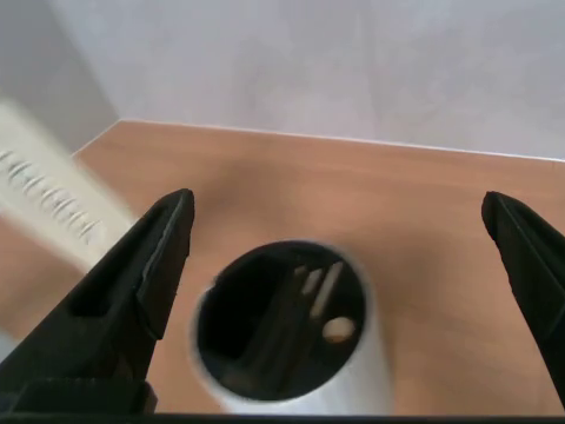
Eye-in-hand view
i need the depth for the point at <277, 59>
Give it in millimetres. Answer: 729 mm
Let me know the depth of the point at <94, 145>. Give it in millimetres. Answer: 1090 mm
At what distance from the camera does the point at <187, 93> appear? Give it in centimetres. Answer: 92.3 cm
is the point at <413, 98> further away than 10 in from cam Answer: yes
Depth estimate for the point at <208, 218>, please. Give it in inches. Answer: 28.6 in
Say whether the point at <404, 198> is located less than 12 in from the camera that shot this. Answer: no
